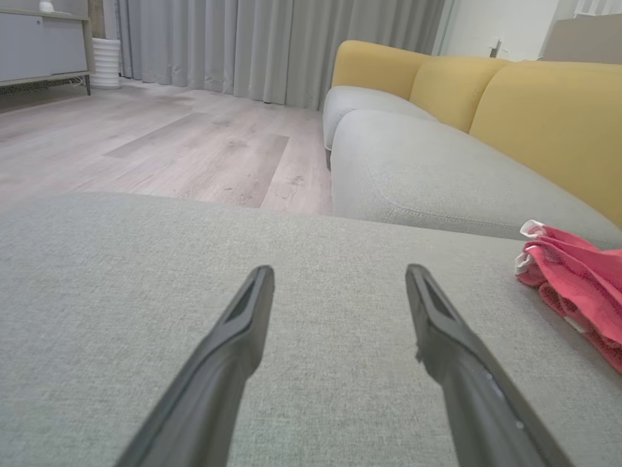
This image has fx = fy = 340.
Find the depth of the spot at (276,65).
about 3404 mm
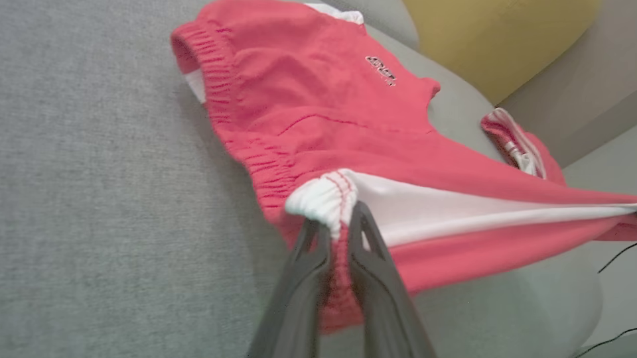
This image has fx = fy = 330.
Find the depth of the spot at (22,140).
about 133 mm
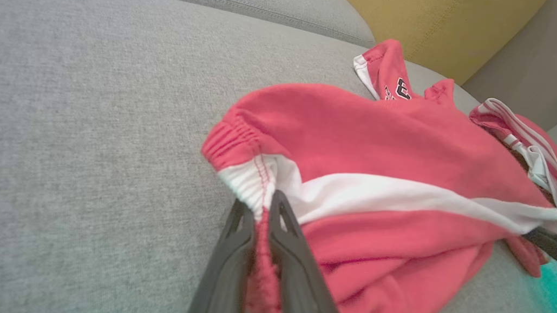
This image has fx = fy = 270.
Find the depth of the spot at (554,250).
about 181 mm
